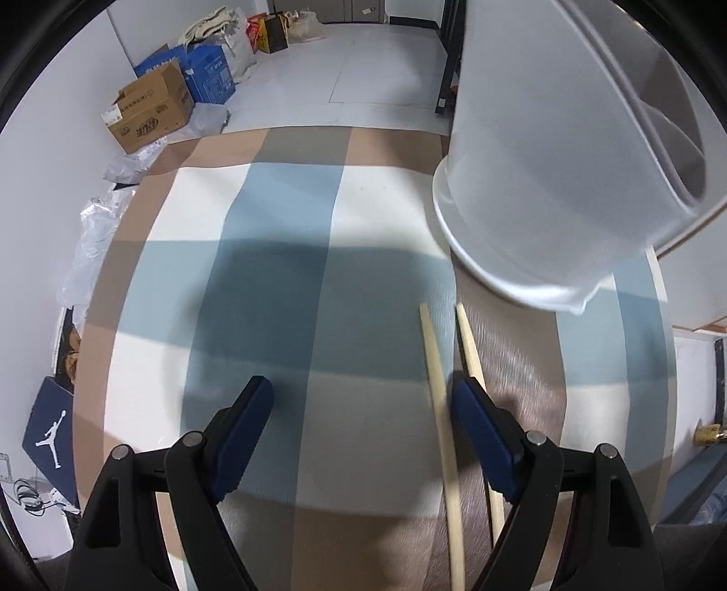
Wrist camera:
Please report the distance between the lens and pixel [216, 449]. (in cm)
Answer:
I'd say 6.6 cm.
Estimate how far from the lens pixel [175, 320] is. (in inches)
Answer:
4.8 in or so.
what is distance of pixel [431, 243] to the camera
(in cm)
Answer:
Somewhere near 13.6 cm.
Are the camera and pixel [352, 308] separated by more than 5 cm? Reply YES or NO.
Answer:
YES
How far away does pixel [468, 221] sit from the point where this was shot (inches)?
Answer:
The camera is 4.3 in from pixel [468, 221].
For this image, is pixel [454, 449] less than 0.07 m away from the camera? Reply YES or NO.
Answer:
NO
